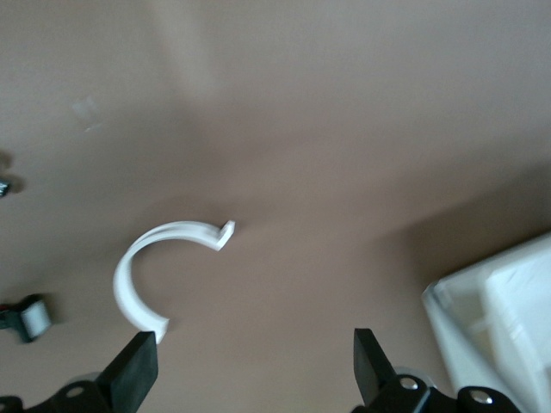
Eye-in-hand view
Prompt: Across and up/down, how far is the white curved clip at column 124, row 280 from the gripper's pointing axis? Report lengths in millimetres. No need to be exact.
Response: It's 180 mm to the left and 47 mm down in the gripper's frame.

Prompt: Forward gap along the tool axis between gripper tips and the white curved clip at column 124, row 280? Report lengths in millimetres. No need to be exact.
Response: 242 mm or so.

